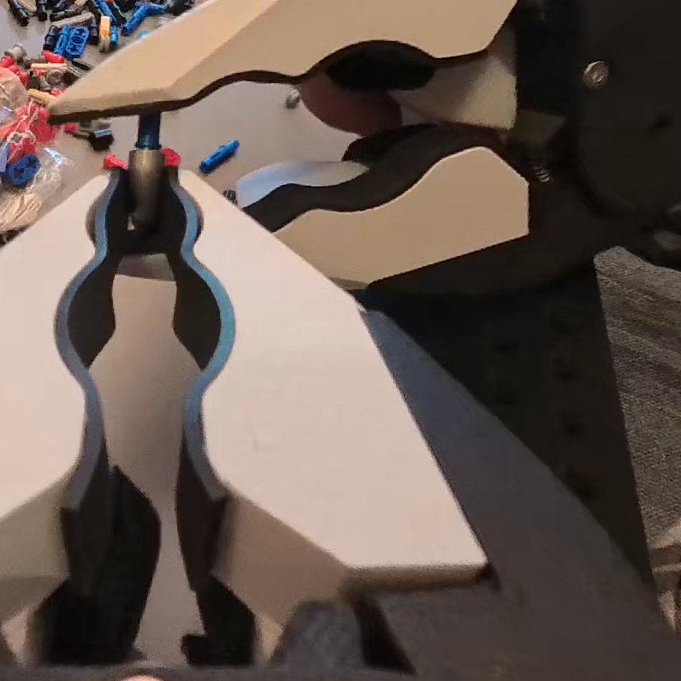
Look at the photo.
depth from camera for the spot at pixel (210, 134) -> 11.5 in.
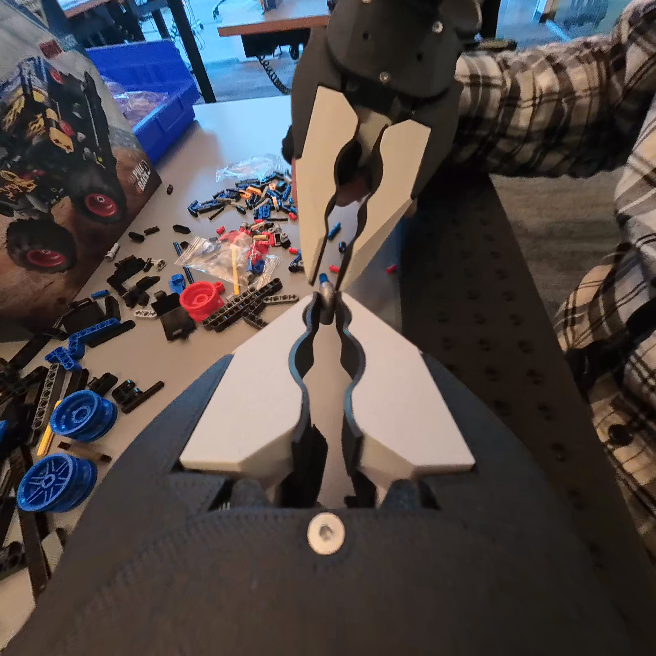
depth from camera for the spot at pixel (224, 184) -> 15.4 in.
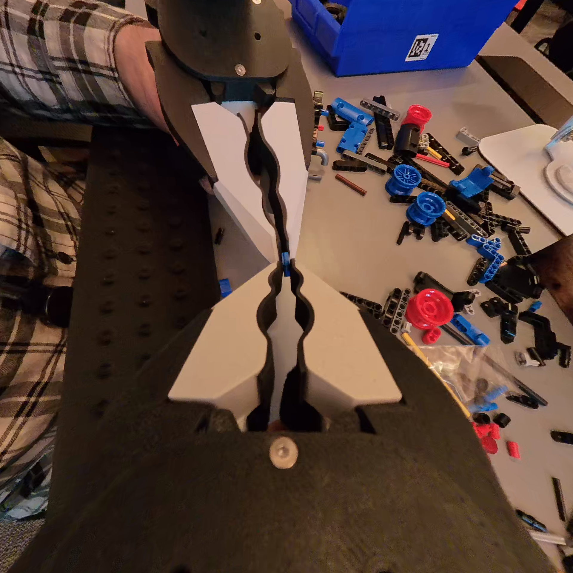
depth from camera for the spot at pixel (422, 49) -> 14.3 in.
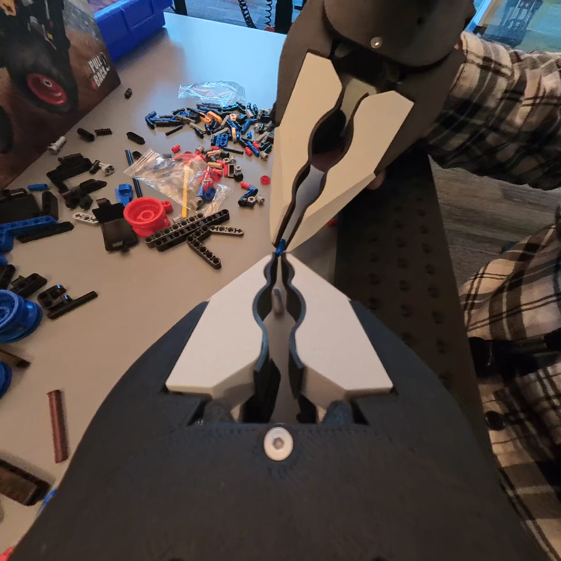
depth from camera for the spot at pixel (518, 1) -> 96.4 in.
